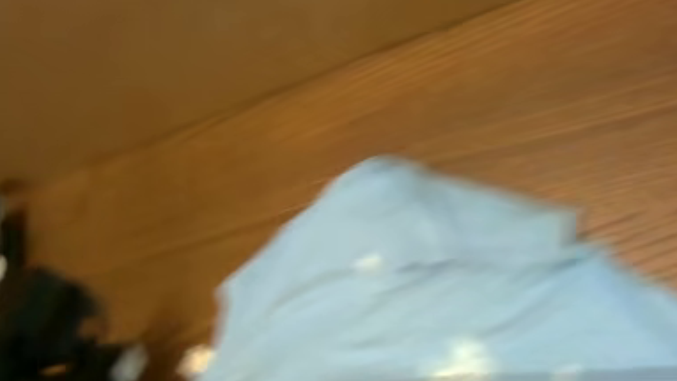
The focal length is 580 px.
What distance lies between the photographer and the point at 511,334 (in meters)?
0.47

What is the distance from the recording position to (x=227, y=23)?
589 millimetres

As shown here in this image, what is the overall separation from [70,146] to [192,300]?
0.28 metres

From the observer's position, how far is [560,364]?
44.4cm

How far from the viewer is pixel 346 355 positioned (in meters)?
0.52

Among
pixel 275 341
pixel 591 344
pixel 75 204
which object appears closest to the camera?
pixel 591 344

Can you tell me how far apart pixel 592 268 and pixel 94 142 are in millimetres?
594

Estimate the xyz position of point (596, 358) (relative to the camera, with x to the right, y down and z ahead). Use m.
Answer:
(0.201, 0.131, 0.435)

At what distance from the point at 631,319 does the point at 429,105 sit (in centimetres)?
28.0

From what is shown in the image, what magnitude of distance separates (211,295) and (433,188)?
0.26m

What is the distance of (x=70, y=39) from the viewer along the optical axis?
580mm

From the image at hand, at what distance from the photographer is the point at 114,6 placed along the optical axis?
0.55 metres

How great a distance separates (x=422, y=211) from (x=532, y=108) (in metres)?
0.14

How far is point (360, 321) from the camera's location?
52.5cm

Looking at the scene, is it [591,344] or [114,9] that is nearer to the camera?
[591,344]

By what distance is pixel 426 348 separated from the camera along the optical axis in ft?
1.61

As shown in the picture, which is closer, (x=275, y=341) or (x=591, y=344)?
(x=591, y=344)

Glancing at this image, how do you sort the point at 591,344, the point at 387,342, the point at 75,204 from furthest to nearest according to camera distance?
the point at 75,204, the point at 387,342, the point at 591,344

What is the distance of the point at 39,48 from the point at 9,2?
0.06m

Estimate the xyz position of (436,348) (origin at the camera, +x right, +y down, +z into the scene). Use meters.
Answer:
(0.085, 0.137, 0.488)

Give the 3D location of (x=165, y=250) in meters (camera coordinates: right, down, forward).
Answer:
(-0.198, 0.070, 0.659)

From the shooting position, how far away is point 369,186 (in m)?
0.58

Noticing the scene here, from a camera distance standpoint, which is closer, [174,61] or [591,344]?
[591,344]
